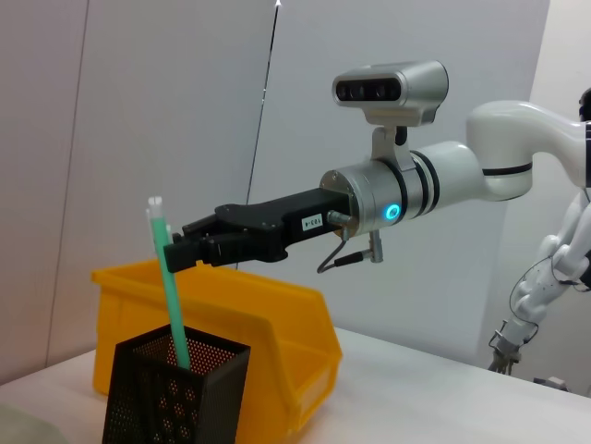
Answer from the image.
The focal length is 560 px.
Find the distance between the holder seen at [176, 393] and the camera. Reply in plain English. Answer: Depth: 36.8 cm.
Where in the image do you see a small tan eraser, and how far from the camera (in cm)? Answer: This image doesn't seem to have a small tan eraser in it.
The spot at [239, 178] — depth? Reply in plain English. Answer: 90.8 cm, roughly.
